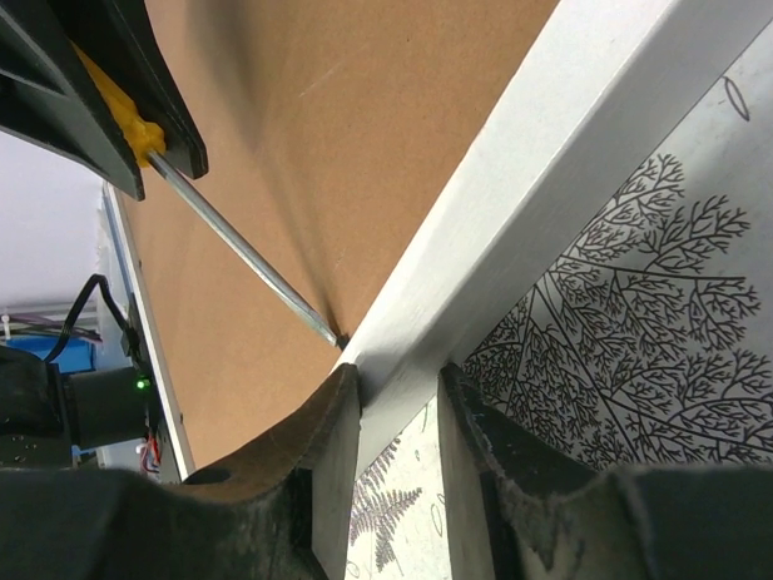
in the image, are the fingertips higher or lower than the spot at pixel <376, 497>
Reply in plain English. The fingertips are higher in the image.
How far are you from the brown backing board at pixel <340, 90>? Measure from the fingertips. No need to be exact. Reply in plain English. Around 80mm, I'd say.
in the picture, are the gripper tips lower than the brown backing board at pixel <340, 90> Yes.
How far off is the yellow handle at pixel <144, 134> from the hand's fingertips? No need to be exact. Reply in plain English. 116mm.
